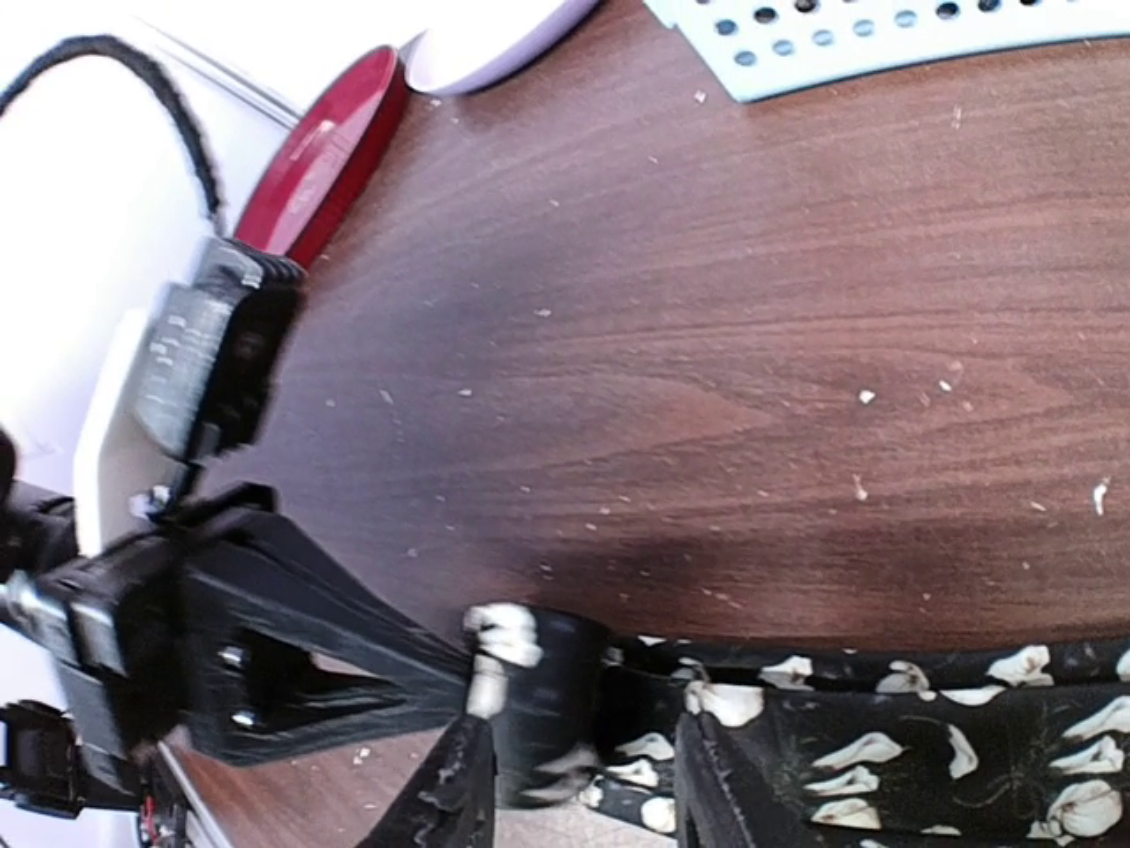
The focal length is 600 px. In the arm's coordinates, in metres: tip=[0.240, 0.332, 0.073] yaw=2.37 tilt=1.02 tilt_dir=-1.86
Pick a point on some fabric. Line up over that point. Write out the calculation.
Fabric: at (994, 746)
Going straight down, the gripper lands at: (736, 717)
Error right in the image ≈ 0.064 m
Error up in the image ≈ -0.014 m
Image right, in the arm's axes = (cos(yaw), sin(yaw)) = (cos(2.37), sin(2.37)) = (-0.717, 0.697)
Image up, in the arm's axes = (-sin(yaw), cos(yaw)) = (-0.697, -0.717)
Move = error right × image right + error up × image up = 0.064 × (-0.717, 0.697) + (-0.014) × (-0.697, -0.717) = (-0.036, 0.055) m
New position = tip + move = (0.240, 0.332) + (-0.036, 0.055) = (0.204, 0.387) m
Distance to move = √((-0.036)² + 0.055²) = 0.066 m
Lined up before the move (within 0.02 m)? 0.066 ≥ 0.02, so no
